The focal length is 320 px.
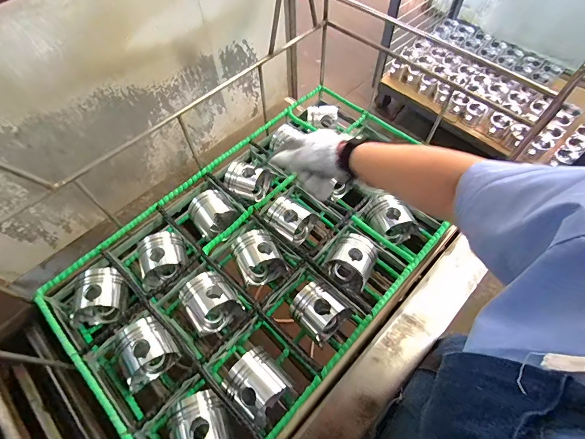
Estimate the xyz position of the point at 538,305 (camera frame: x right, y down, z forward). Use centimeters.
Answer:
(16.8, 5.8, 21.8)

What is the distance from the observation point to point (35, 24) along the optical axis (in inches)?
30.77

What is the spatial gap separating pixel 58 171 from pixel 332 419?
1.10m

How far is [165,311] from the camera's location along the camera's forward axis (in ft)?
2.12

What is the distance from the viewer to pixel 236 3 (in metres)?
1.18

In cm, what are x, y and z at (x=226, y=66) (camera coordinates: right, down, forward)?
(-26.7, -61.5, 128.8)

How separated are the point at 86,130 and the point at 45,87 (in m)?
0.17

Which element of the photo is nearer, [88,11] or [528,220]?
[528,220]

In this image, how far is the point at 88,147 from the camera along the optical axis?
1.07m

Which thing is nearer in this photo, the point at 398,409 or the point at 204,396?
the point at 398,409

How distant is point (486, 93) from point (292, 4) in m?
1.08

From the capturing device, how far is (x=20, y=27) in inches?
30.12

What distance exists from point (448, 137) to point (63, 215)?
1.73 metres

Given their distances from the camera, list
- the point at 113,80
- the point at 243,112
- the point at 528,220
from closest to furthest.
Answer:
1. the point at 528,220
2. the point at 113,80
3. the point at 243,112

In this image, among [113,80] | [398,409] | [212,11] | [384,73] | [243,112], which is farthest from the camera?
[384,73]

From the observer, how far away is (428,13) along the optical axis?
2104 mm

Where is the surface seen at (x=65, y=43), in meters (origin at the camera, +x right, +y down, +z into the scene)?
(-0.601, -0.467, 0.849)

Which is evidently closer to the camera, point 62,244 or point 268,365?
point 268,365

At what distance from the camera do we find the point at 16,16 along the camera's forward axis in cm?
74.9

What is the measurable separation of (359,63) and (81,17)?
1.50 metres

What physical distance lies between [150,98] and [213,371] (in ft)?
3.14

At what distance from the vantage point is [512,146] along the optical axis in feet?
4.92

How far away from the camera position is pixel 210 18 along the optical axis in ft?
3.71
